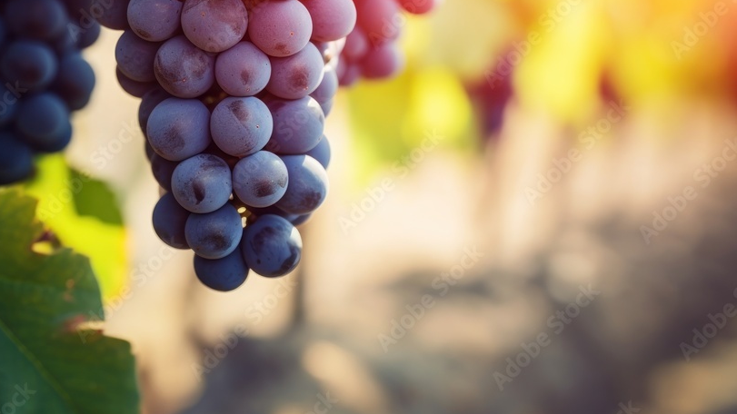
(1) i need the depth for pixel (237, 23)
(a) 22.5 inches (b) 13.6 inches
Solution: (b) 13.6 inches
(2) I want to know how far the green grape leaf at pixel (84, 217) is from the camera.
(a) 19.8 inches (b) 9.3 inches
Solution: (a) 19.8 inches
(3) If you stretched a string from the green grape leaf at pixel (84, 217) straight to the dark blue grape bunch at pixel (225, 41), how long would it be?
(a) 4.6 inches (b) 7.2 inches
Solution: (b) 7.2 inches
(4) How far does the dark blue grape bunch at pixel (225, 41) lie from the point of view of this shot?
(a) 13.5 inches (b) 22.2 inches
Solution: (a) 13.5 inches
